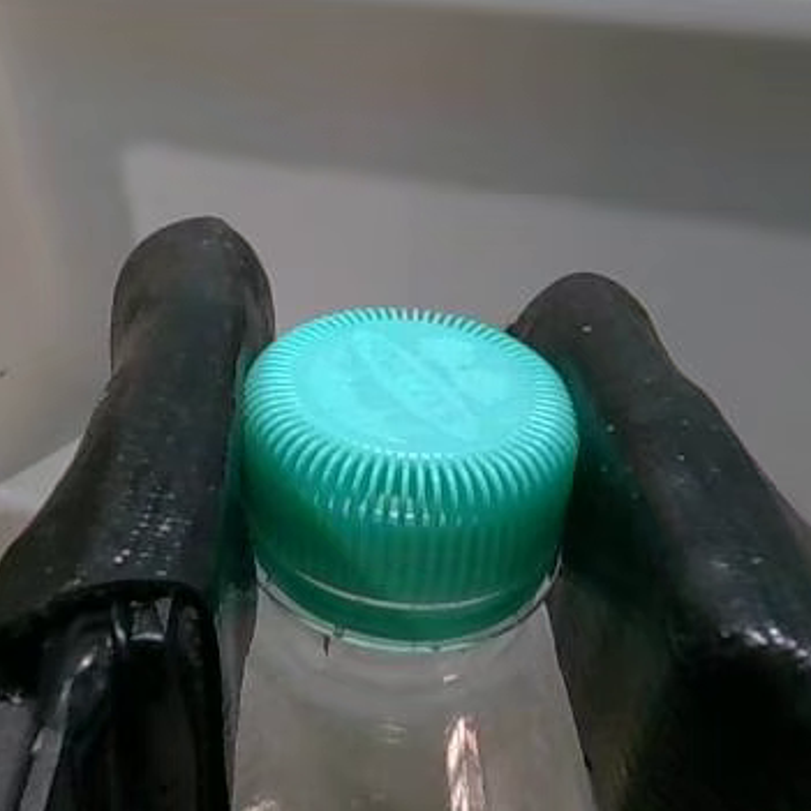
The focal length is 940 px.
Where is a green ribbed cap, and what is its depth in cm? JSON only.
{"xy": [410, 437], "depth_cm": 7.1}
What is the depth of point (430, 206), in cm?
25.4
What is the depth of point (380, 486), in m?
0.068
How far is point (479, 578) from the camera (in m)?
0.072
